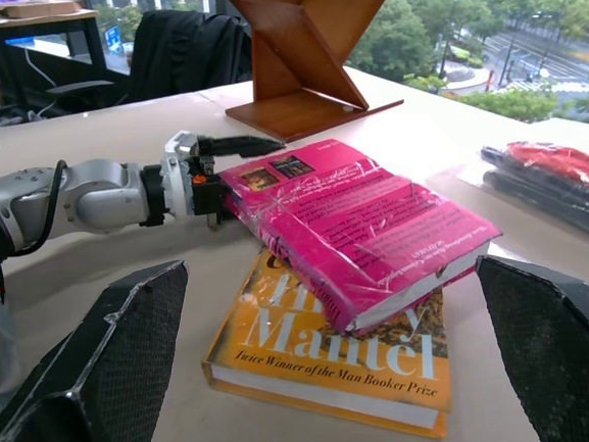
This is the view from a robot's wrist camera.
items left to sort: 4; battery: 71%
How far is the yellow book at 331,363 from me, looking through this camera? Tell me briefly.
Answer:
The distance between the lens and the yellow book at 331,363 is 0.256 m.
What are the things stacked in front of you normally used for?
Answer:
Reading
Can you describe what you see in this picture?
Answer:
A robot arm is gripping one of two stacked books on a pale table, with a wooden stand behind them and a window looking out on trees and a street.
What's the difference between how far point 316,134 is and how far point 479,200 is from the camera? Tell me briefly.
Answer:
Relative to point 479,200, point 316,134 is further back by 0.147 m.
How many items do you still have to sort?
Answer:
I have 4 items left to sort.
